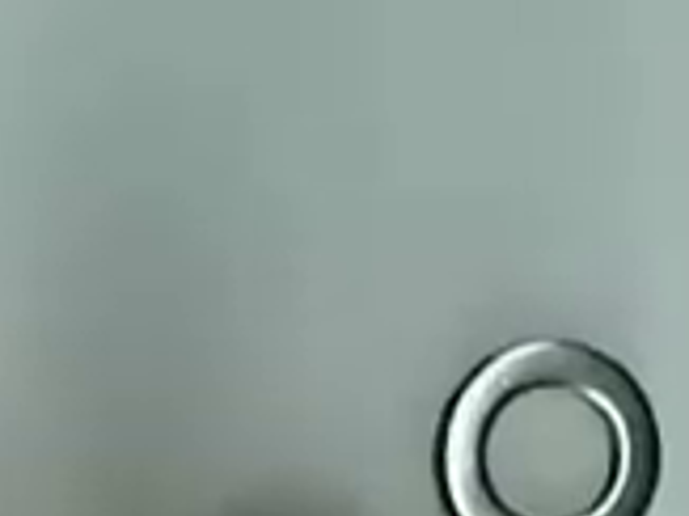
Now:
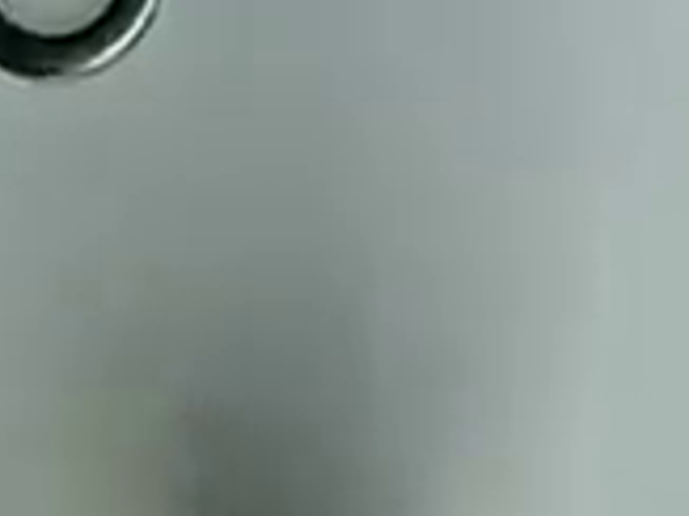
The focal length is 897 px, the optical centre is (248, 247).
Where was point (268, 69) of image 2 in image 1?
out of view
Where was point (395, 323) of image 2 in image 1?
out of view
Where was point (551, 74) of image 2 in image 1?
out of view
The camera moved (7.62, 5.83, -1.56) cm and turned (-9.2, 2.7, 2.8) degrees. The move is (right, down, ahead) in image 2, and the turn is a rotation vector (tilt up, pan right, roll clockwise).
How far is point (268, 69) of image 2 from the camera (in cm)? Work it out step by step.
Same point in image 1: out of view, so can't triangulate
Depth by eye ≈ 15.3 cm
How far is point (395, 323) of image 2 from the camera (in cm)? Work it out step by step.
Same point in image 1: out of view, so can't triangulate
Depth by eye ≈ 14.6 cm
